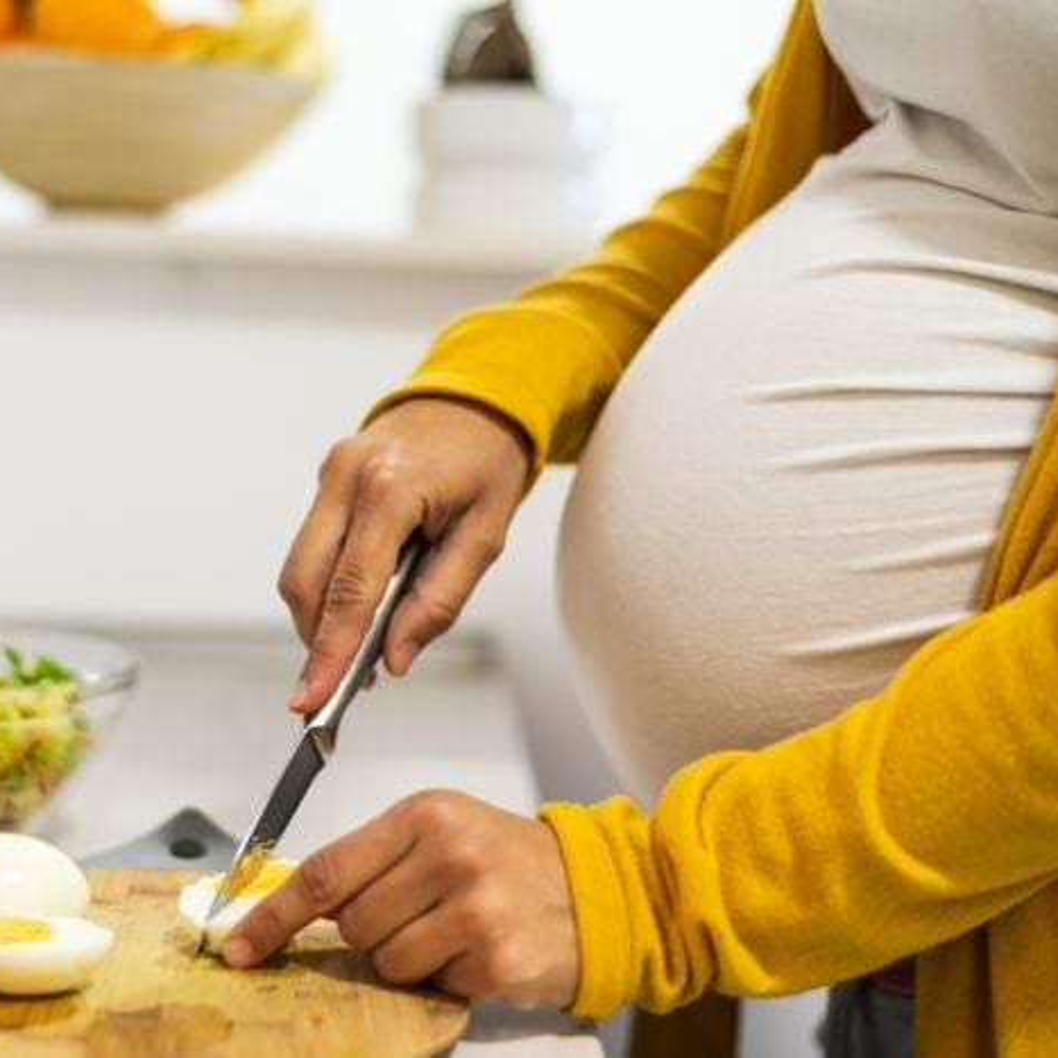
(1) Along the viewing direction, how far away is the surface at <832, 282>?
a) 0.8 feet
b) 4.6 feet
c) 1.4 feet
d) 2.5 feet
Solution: b
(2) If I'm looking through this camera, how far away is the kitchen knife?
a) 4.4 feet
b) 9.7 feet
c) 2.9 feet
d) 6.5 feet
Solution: a
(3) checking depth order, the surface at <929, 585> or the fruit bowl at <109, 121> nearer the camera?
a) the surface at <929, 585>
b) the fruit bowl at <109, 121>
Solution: a
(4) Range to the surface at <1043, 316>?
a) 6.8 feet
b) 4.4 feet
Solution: b
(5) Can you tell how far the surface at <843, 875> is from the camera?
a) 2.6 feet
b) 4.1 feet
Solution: b
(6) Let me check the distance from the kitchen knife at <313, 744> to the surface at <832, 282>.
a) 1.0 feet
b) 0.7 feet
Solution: a
